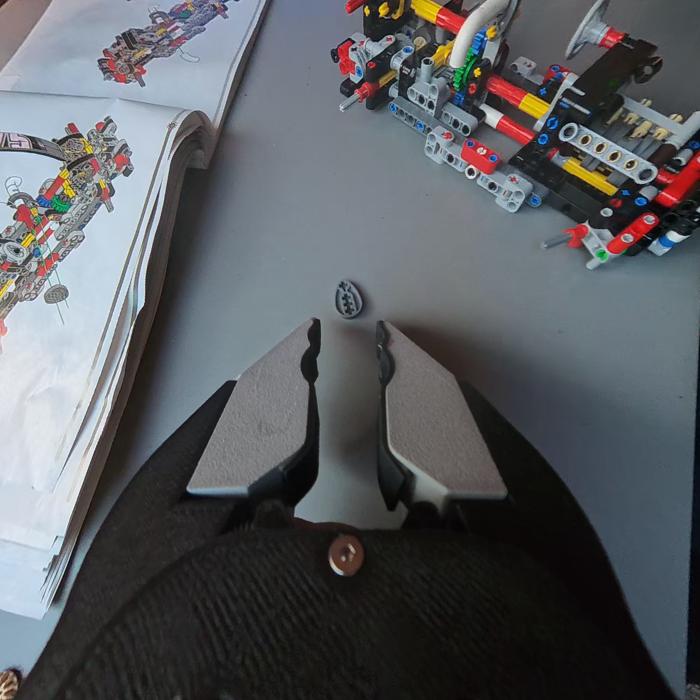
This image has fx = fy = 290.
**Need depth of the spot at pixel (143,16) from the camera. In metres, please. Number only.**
0.249

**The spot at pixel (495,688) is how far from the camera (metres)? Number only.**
0.038

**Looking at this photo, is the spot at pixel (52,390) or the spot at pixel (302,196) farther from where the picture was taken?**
spot at pixel (302,196)

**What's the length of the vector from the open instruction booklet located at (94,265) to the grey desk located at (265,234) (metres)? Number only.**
0.092

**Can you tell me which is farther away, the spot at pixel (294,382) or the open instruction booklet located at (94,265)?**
open instruction booklet located at (94,265)

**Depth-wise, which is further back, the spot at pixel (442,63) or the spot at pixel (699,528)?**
spot at pixel (442,63)

